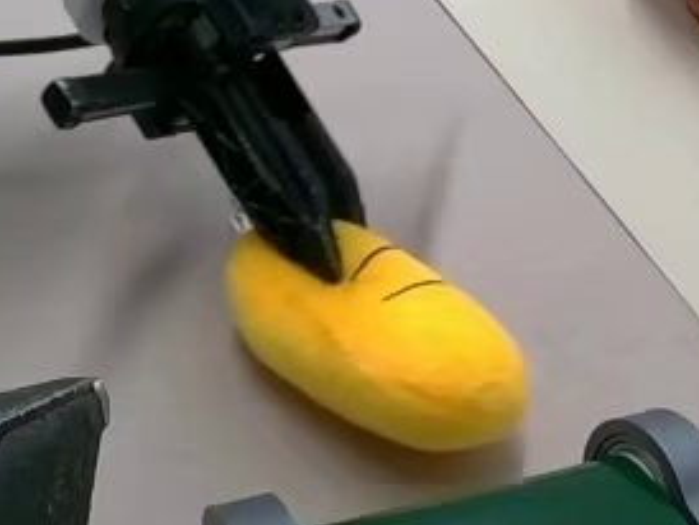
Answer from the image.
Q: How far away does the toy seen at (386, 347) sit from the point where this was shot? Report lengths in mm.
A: 273 millimeters.
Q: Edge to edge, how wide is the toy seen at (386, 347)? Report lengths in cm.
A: 5.1 centimeters.
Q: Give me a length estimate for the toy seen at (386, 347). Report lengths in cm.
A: 10.0 centimeters.
